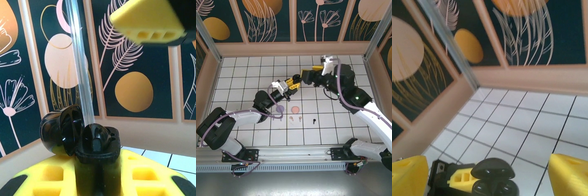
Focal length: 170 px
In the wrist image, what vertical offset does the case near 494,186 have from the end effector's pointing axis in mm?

79 millimeters down

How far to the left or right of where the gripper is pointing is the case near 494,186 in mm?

9 millimeters to the right

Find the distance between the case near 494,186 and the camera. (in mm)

168 millimeters

